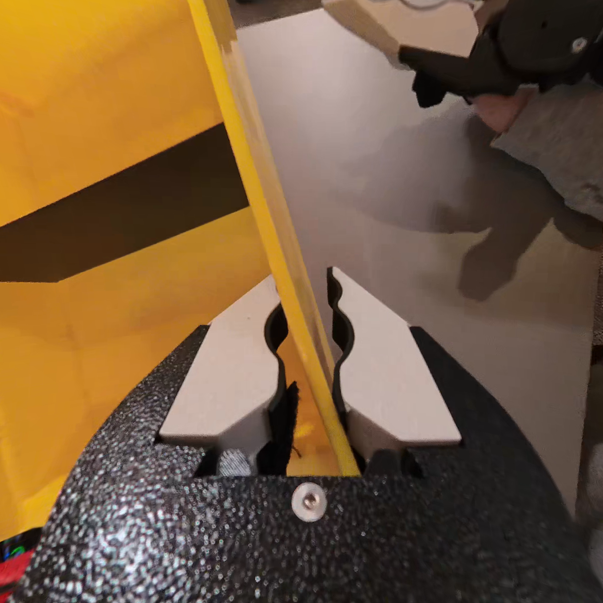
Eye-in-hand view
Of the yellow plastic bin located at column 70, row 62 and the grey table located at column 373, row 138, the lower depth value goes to the yellow plastic bin.
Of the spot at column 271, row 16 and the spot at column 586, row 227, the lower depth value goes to the spot at column 586, row 227.
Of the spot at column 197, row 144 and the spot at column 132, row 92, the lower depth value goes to the spot at column 197, row 144.
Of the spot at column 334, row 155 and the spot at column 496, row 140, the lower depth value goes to the spot at column 496, row 140.
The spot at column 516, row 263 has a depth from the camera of 233 millimetres.
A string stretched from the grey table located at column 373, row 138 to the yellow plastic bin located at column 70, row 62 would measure 249 millimetres.
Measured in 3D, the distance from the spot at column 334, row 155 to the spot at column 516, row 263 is 203 millimetres.
